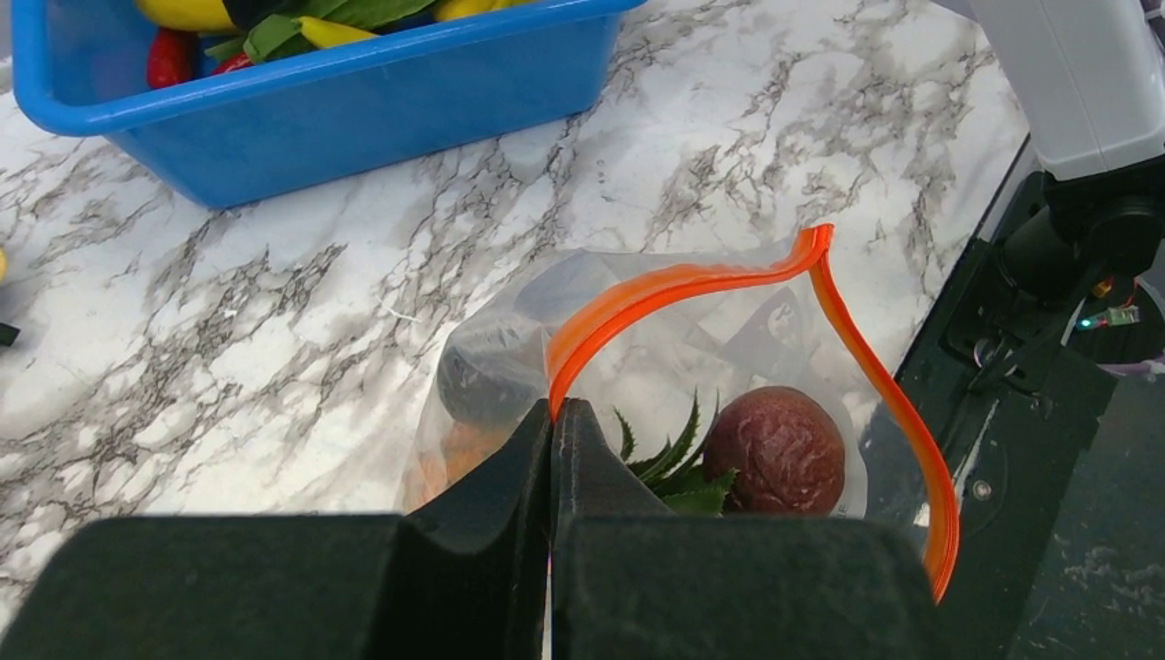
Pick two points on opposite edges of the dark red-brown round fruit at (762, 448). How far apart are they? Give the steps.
Physical span ≈ 5.2 cm
Edges: (705, 447), (844, 451)
Apparent span = √((844 - 705)² + (451 - 447)²) = 139 px
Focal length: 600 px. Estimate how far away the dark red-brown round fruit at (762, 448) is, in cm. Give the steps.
Distance = focal length · physical span / apparent span = 600 · 5.2 / 139 = 22.4 cm
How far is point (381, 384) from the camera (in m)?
0.397
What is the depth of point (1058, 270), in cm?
40.0
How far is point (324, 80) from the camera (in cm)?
36.3
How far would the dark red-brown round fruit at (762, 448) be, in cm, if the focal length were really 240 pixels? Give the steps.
Distance = focal length · physical span / apparent span = 240 · 5.2 / 139 = 9.0 cm
